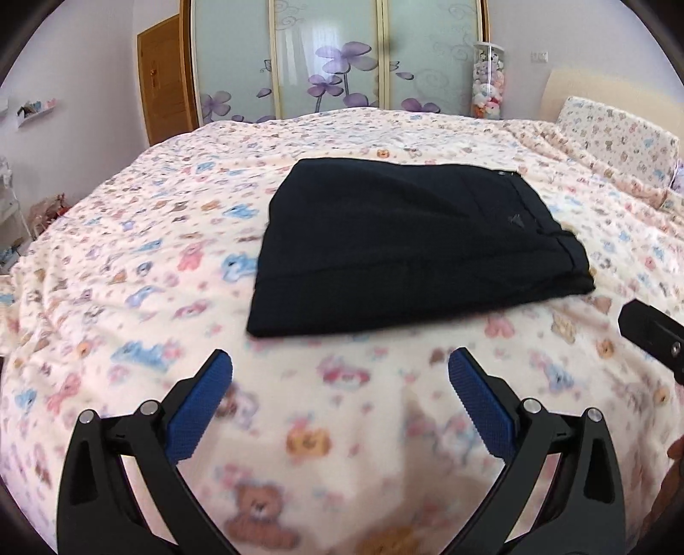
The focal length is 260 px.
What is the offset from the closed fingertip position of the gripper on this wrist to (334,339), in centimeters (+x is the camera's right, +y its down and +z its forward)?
(-0.5, 0.5, 4.2)

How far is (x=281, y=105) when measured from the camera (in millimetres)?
1719

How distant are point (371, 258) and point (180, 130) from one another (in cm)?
268.2

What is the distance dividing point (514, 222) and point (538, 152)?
82.9 cm

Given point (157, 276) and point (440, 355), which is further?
point (157, 276)

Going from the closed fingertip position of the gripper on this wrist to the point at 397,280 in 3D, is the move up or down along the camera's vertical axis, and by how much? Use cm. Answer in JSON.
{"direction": "up", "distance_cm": 3.5}

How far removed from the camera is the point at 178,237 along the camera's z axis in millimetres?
276

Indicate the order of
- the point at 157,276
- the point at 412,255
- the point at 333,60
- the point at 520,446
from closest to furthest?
1. the point at 520,446
2. the point at 412,255
3. the point at 157,276
4. the point at 333,60

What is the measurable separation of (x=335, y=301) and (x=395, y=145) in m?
0.54

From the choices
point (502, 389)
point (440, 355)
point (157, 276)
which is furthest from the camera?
point (157, 276)

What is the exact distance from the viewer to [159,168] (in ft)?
1.73

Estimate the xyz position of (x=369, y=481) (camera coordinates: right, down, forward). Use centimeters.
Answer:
(1.3, 9.3, 9.5)

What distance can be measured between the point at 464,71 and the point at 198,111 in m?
2.25

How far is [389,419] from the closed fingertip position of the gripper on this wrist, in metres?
0.05

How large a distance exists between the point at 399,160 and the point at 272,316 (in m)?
0.39

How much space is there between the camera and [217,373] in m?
0.10

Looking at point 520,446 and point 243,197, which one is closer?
point 520,446

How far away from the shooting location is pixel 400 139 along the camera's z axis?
0.63 m

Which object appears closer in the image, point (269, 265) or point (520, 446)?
point (520, 446)

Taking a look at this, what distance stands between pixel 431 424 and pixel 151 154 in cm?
93.1

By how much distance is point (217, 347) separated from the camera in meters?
0.16

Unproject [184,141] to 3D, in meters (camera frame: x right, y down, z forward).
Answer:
(-0.545, -0.479, 0.699)

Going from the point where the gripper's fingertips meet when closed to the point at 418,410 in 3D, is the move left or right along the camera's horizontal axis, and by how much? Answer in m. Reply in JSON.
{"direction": "right", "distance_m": 0.042}

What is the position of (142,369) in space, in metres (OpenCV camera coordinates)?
(-0.138, 0.062, 0.135)

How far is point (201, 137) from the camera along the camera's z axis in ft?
2.35

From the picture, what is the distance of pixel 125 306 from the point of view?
190 mm

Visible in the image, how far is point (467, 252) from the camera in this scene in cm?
18.1
